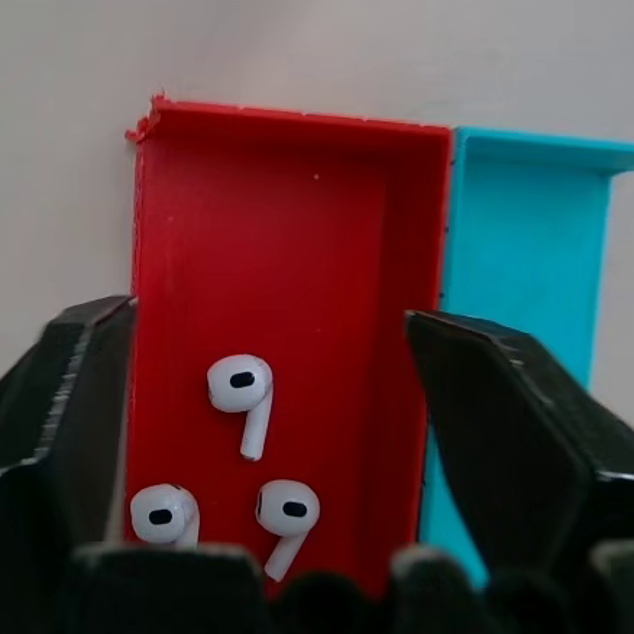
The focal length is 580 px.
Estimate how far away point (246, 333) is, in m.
0.162
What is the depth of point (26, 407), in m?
0.065
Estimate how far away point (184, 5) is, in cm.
15.0
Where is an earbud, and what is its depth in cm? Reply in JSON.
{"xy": [242, 377], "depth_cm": 15.3}
